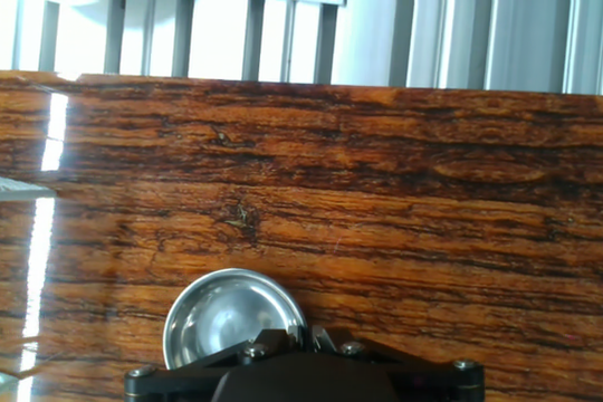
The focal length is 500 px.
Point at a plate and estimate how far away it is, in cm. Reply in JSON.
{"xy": [233, 318], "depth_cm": 25.4}
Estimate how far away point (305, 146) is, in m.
0.272
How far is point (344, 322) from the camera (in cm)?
26.9
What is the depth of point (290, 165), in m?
0.274
